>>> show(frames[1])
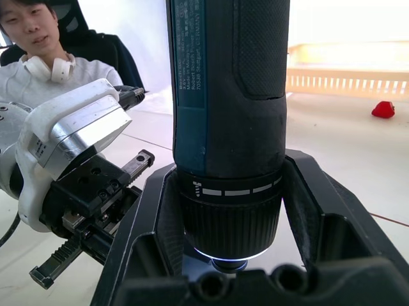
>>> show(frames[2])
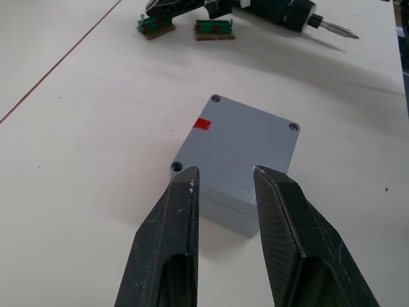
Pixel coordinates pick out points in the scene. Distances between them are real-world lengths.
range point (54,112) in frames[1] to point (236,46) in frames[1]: 88mm
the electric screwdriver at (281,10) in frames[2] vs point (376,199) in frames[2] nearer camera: point (376,199) in frames[2]
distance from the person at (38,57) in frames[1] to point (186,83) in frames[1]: 960mm
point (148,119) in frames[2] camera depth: 259mm
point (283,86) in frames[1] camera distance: 74mm
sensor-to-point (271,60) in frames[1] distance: 68mm
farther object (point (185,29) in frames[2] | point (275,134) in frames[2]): point (185,29) in frames[2]
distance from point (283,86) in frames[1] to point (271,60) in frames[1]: 10mm
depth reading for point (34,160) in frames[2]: 225mm
